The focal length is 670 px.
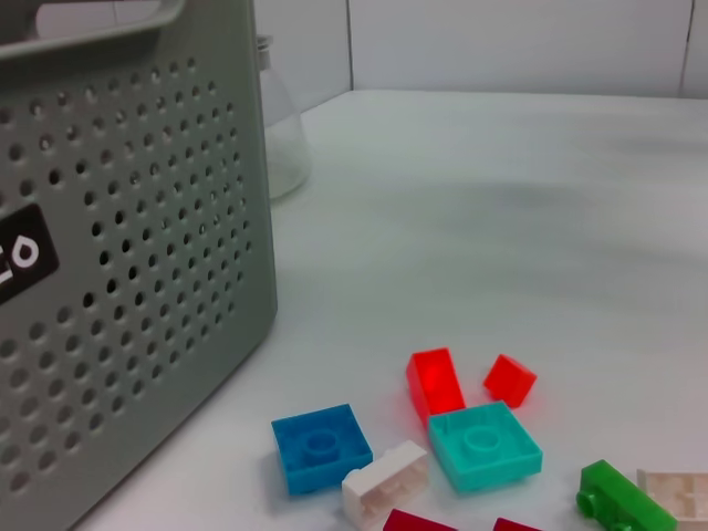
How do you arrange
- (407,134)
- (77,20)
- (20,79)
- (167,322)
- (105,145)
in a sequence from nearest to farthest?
1. (20,79)
2. (105,145)
3. (167,322)
4. (77,20)
5. (407,134)

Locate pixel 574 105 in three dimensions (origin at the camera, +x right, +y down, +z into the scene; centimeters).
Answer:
(24.6, -17.9, 73.5)

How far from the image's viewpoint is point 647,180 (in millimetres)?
514

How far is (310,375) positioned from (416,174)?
292mm

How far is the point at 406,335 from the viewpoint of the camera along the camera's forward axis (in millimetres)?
341

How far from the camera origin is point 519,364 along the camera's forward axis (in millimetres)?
288

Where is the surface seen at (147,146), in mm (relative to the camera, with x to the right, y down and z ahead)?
(-68, -43, 232)

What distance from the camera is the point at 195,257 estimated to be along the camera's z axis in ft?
0.866

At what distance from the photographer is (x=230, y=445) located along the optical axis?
27.5 centimetres

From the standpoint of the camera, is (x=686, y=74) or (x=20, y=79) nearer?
(x=20, y=79)

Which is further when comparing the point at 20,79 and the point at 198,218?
the point at 198,218

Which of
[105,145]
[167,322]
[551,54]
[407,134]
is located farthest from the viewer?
[551,54]

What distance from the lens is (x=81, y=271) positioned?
212mm

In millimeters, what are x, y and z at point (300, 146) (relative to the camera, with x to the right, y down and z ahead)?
(-37, -99, 539)

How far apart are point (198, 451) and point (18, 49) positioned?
16.4 centimetres

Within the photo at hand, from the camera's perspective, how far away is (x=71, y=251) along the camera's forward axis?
20.7 centimetres

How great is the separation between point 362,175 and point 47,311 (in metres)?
0.397

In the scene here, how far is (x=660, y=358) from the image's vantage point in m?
0.310

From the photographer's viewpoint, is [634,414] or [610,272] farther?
[610,272]

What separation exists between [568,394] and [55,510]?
203 mm

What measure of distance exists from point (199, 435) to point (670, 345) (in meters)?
0.218

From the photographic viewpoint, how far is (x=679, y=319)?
0.339 meters

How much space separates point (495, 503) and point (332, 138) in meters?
0.499
